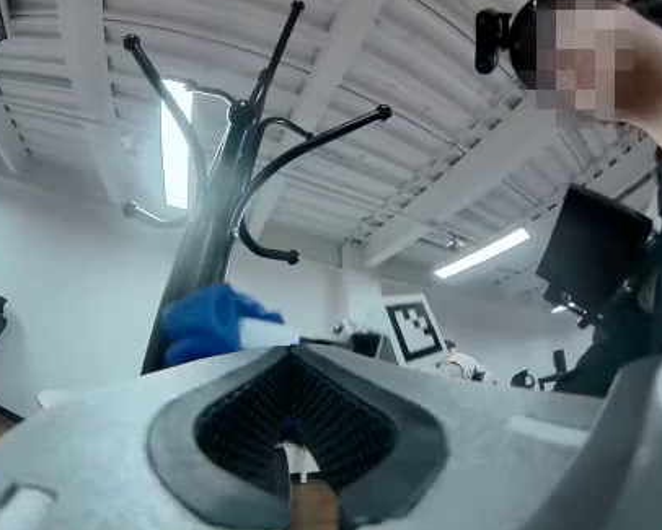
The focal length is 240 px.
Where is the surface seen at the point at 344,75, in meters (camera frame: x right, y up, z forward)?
(0.149, 1.360, 1.489)

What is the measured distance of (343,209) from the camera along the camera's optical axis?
2960 millimetres

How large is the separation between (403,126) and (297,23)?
3.862 ft

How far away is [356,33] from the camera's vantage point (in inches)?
41.04

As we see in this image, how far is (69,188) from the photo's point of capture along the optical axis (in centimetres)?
199.5

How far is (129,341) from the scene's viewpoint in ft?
6.970

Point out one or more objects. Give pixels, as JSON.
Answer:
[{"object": "pole", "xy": [203, 256]}, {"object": "cloth", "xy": [209, 322]}]

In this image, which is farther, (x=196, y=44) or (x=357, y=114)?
(x=357, y=114)

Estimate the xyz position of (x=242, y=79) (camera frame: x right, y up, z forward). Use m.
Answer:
(-0.621, 1.375, 1.424)

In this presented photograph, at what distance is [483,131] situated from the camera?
6.292 feet

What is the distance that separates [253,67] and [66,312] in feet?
10.347

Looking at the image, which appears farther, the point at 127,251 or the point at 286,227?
the point at 286,227

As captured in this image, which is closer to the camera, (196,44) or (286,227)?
(196,44)

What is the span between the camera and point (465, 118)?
1.808 meters

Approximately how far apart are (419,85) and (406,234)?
60.78 inches

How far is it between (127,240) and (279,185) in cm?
201.6

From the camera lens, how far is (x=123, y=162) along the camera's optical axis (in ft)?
6.552

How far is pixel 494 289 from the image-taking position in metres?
5.181
